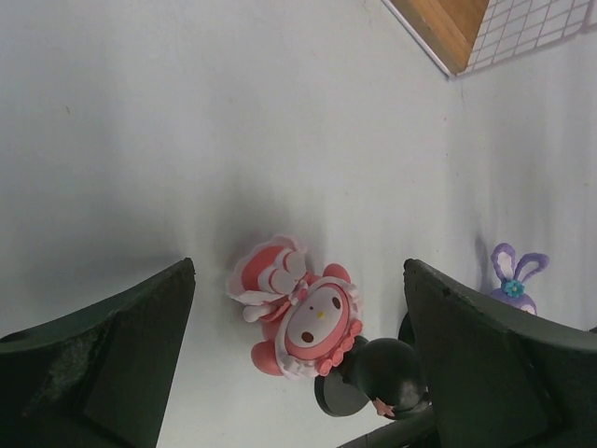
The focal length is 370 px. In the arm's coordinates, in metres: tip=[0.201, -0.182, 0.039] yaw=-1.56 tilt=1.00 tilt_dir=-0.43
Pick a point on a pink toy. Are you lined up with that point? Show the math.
Pink toy: pixel (308, 313)
Going straight down, the gripper lands at: (297, 270)
Gap right in the picture ≈ 0.005 m
Gap up in the picture ≈ -0.018 m
Picture right, in the arm's axes = (cos(yaw), sin(yaw)) = (cos(-1.56), sin(-1.56)) = (0.011, -1.000)
Picture up, in the arm's axes = (-sin(yaw), cos(yaw)) = (1.000, 0.011)
Move = gap right * picture right + gap up * picture up = 0.005 * (0.011, -1.000) + (-0.018) * (1.000, 0.011) = (-0.018, -0.005) m
Goal = tip + move = (0.201, -0.182) + (-0.018, -0.005) = (0.183, -0.187) m
Length of the move = sqrt((-0.018)^2 + (-0.005)^2) = 0.019 m
Lined up (within 0.02 m)? 0.019 < 0.02, so yes
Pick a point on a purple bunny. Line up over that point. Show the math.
Purple bunny: pixel (513, 274)
Going straight down, the gripper lands at: (297, 270)
Gap right in the picture ≈ 0.201 m
Gap up in the picture ≈ -0.021 m
Picture right, in the arm's axes = (cos(yaw), sin(yaw)) = (cos(-1.56), sin(-1.56)) = (0.011, -1.000)
Picture up, in the arm's axes = (-sin(yaw), cos(yaw)) = (1.000, 0.011)
Move = gap right * picture right + gap up * picture up = 0.201 * (0.011, -1.000) + (-0.021) * (1.000, 0.011) = (-0.019, -0.201) m
Goal = tip + move = (0.201, -0.182) + (-0.019, -0.201) = (0.182, -0.383) m
Length of the move = sqrt((-0.019)^2 + (-0.201)^2) = 0.202 m
Lined up to begin with (within 0.02 m)? 0.202 >= 0.02, so no
